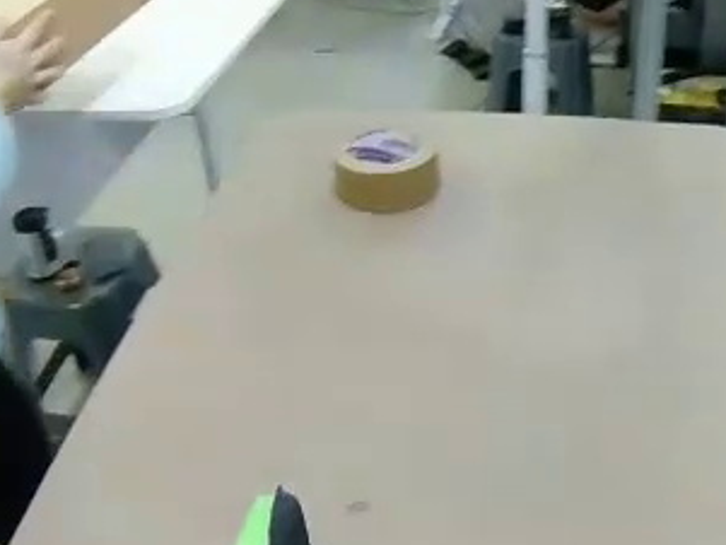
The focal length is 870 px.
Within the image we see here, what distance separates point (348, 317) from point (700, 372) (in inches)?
11.79

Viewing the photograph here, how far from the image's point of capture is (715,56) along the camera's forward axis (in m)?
2.75

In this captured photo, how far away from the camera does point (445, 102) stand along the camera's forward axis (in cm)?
310.6

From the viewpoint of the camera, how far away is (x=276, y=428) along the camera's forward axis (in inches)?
25.70

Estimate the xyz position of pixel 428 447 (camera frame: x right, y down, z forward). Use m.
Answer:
(0.046, 0.127, 0.626)

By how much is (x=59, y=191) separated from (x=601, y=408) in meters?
2.37

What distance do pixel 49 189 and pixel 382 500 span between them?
2.38 meters

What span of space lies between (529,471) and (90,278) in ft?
4.11

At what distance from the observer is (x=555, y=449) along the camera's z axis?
61.1 cm

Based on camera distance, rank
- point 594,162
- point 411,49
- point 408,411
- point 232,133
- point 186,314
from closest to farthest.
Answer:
point 408,411, point 186,314, point 594,162, point 232,133, point 411,49

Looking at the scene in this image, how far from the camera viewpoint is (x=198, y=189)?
2631 mm

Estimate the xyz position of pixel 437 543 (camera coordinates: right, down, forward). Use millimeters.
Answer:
(46, 180, 559)

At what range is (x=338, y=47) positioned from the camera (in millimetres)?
3585

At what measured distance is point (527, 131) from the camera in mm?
987

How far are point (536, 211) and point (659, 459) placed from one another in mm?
335

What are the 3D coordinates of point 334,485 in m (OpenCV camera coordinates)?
(-0.022, 0.150, 0.605)

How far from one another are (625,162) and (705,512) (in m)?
0.47

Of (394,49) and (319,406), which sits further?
(394,49)

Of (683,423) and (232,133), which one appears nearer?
(683,423)

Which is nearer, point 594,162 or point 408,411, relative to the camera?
point 408,411

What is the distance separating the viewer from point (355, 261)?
2.679 ft

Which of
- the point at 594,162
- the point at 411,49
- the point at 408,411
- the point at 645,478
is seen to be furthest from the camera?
the point at 411,49

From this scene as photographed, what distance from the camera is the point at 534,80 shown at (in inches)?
82.27
